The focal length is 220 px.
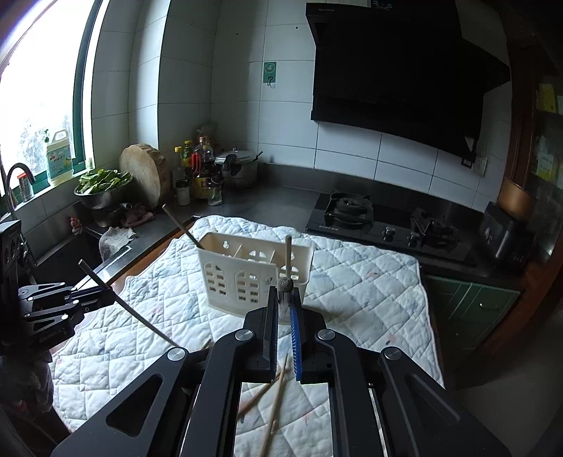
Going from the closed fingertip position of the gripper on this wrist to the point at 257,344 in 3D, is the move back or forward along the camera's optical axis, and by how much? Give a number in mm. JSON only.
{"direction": "back", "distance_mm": 53}

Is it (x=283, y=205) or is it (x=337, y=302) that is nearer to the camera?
(x=337, y=302)

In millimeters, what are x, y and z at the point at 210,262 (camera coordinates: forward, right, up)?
(355, -119, -39)

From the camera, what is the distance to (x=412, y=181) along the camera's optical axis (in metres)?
0.994

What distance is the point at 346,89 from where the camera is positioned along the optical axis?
2.654 feet

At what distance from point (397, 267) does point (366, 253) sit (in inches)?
4.18

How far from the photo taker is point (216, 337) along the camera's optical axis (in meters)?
0.359

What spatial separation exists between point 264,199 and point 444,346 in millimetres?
1121

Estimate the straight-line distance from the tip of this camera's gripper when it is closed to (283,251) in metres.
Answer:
0.258

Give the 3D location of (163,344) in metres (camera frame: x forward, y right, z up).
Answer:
(0.325, -0.218, -0.195)

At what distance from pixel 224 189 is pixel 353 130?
0.745 meters

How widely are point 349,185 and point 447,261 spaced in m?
0.650

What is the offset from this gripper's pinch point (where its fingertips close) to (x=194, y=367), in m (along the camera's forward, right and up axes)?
(-0.065, -0.032, -0.010)

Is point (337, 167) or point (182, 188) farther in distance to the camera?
point (337, 167)

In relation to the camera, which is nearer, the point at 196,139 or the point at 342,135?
the point at 342,135

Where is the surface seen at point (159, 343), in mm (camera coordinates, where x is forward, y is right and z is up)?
(323, -225, -195)

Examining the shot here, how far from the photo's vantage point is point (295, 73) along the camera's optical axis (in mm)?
899

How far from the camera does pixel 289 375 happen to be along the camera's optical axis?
0.306 meters

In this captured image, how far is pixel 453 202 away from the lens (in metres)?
0.936

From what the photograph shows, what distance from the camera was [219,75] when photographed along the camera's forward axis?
39.03 inches

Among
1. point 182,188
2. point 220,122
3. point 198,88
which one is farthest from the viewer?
point 220,122

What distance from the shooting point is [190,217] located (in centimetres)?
81.9

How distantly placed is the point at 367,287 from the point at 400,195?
773mm

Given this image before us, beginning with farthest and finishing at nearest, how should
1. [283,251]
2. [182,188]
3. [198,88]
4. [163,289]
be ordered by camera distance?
[198,88], [182,188], [163,289], [283,251]

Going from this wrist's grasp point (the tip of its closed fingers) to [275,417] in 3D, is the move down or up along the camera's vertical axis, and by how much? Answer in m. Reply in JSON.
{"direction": "down", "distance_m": 0.226}

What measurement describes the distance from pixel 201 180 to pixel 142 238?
1.239 ft

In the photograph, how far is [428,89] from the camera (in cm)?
65.7
